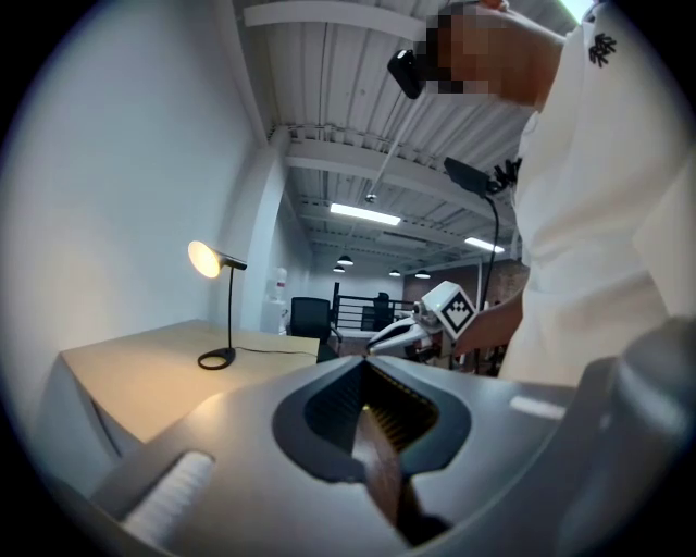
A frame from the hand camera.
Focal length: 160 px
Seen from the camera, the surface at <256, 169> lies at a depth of 1.27 m.
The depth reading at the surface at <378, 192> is 2.48 m.
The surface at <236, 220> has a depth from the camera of 1.21 m.
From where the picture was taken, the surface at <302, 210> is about 3.17 m away.
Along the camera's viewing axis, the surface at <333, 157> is 1.61 m out.
